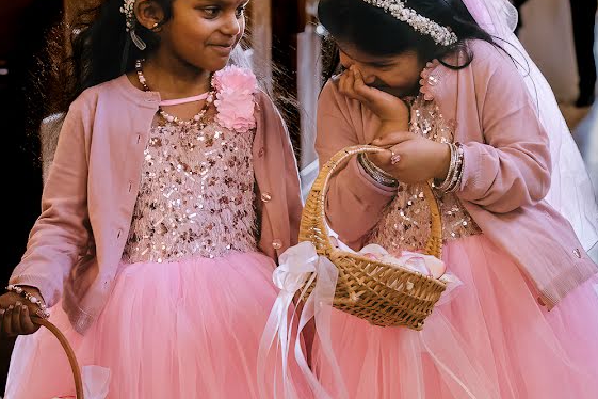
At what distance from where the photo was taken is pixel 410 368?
246 cm

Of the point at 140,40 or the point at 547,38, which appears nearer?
the point at 140,40

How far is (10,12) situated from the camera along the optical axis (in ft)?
15.0

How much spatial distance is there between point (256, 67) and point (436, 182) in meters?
0.62

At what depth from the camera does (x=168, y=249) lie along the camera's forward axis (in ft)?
8.87

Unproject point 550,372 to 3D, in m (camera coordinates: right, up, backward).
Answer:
(0.50, -0.34, -2.52)

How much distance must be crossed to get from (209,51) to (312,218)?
523 millimetres

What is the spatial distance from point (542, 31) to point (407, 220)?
25.8ft

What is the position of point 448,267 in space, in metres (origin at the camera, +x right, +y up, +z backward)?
(0.30, -0.14, -2.57)

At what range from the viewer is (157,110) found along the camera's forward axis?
2.70 m

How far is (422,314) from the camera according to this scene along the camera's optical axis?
7.60ft

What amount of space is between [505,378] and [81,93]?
107 cm

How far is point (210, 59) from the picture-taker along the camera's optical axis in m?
2.65

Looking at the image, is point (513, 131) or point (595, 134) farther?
point (595, 134)

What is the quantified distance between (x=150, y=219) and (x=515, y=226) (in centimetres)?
76

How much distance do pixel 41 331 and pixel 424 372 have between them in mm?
829

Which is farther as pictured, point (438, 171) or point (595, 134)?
point (595, 134)

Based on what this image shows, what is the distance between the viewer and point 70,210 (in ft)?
8.70

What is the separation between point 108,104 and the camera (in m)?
2.69

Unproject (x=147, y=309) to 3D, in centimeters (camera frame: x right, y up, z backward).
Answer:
(-31, -22, -261)

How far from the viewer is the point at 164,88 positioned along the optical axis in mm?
2735
